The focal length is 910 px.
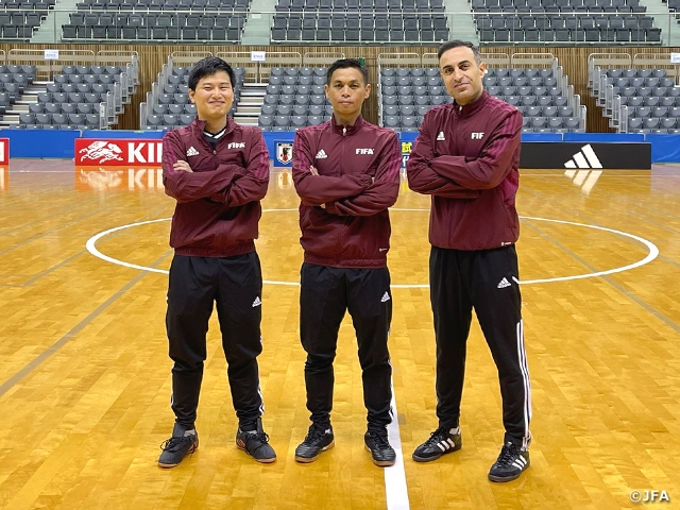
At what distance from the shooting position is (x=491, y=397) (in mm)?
4785

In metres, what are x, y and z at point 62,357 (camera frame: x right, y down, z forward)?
(-1.67, 0.62, 5.45)

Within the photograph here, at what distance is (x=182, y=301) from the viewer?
3.91 metres

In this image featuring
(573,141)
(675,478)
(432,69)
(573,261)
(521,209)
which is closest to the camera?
(675,478)

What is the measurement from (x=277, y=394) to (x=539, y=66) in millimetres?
22186

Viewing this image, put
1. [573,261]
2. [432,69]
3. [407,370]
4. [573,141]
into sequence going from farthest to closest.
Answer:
[432,69], [573,141], [573,261], [407,370]

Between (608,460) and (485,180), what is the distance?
52.5 inches

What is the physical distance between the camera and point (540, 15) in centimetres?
2600

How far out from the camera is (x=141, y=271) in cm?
823

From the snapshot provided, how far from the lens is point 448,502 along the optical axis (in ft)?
11.4

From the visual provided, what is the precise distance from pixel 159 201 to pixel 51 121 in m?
10.6

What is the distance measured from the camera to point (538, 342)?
586 centimetres

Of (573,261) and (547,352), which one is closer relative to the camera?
(547,352)

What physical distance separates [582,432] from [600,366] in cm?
117

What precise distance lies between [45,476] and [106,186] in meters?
12.7

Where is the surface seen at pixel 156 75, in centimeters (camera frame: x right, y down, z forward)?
(-517, -505, 2552)

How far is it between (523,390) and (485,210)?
792 millimetres

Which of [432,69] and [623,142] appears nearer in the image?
[623,142]

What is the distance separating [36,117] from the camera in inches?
902

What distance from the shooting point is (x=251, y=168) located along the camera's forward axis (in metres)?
3.98

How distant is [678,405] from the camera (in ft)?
15.2

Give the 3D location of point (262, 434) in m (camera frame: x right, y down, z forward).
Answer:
(-0.34, 0.80, 4.04)

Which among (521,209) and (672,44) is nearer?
(521,209)
